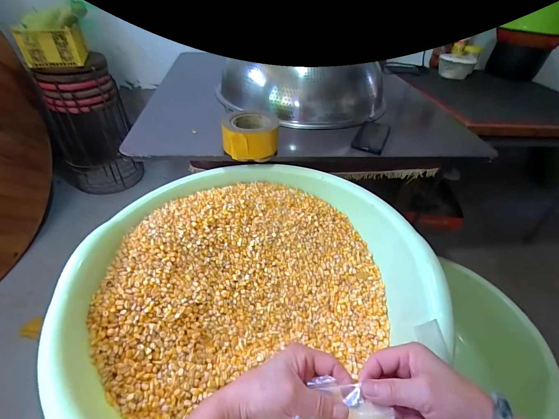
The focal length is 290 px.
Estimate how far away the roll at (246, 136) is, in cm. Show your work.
Endpoints: (222, 136), (278, 136)
Actual size ≈ 12.9 cm
Size in the image = 278 - 222 = 56 px
Distance = focal length × actual size / size in the image = 290 × 12.9 / 56 = 66.8 cm
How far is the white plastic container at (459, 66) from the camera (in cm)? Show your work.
Endpoints: (438, 63), (477, 63)
Actual size ≈ 17.9 cm
Size in the image = 477 - 438 = 39 px
Distance = focal length × actual size / size in the image = 290 × 17.9 / 39 = 133.1 cm
